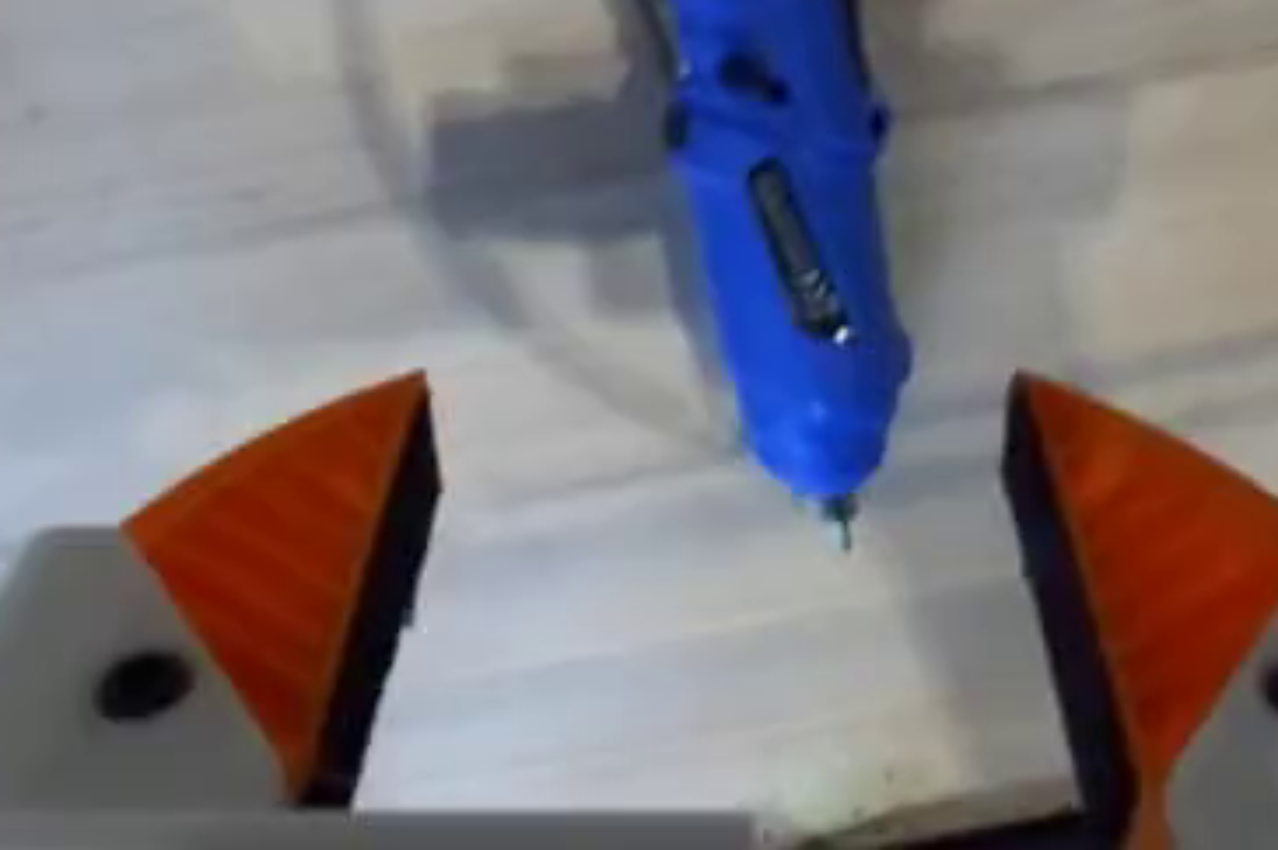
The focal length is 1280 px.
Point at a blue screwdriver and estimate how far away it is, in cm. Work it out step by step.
Position in the image: (775, 120)
Edge pixels: (672, 153), (888, 112)
Apparent size = √((888 - 672)² + (153 - 112)²) = 220 px
Actual size ≈ 5.3 cm
Distance from the camera = focal length × actual size / apparent size = 1280 × 5.3 / 220 = 30.8 cm
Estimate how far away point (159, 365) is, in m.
0.348
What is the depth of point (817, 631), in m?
0.398
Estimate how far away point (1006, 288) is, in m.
0.362
